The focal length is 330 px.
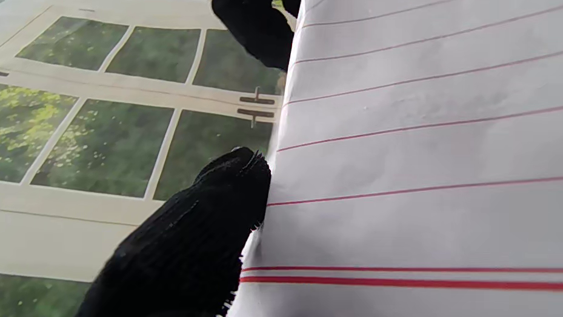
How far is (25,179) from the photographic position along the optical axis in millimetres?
500

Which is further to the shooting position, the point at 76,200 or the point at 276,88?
the point at 276,88

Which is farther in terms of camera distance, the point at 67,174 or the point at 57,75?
the point at 57,75

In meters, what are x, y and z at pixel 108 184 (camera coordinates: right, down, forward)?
(-0.265, 0.041, 0.512)

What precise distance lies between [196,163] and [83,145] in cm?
18.7

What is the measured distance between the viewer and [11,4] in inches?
30.43

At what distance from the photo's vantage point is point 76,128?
572 mm

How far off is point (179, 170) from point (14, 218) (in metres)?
0.23

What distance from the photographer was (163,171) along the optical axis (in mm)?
539

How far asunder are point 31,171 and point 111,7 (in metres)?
0.48

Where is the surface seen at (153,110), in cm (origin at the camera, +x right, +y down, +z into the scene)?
(-23.4, -8.7, 61.7)

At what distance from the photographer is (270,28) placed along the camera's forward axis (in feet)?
0.73

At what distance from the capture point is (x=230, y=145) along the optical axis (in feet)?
1.90

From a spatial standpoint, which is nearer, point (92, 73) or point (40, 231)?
point (40, 231)

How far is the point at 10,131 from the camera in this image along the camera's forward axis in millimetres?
552

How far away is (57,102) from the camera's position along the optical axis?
0.60 meters

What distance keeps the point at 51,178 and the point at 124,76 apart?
25.1 centimetres

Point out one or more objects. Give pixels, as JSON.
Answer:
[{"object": "paper", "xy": [453, 141]}]
